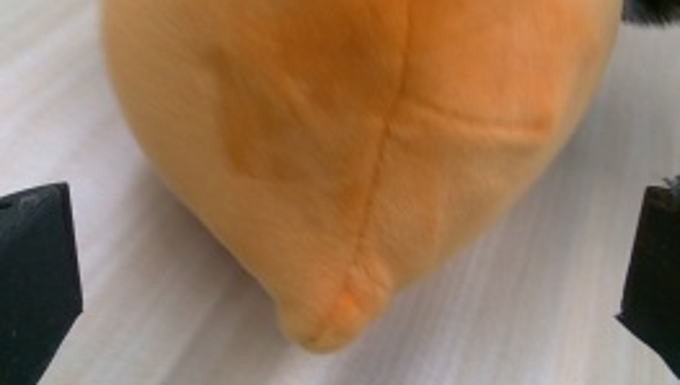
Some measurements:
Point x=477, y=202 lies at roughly 0.08 metres from the camera.
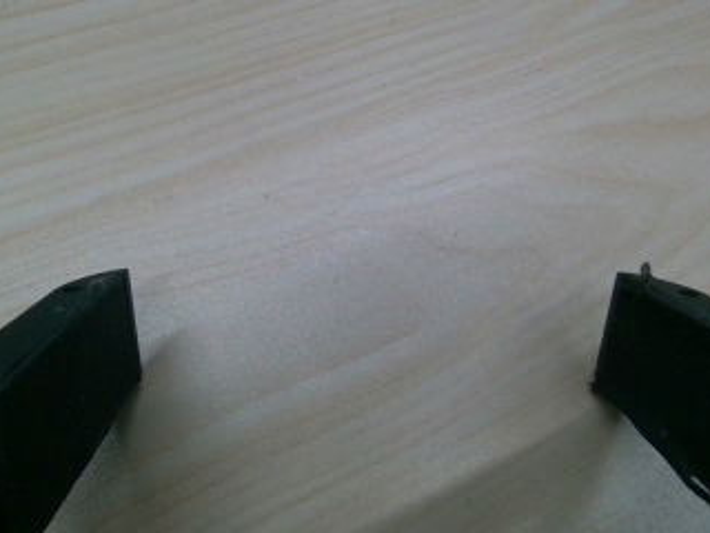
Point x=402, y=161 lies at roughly 0.12 metres from the camera.
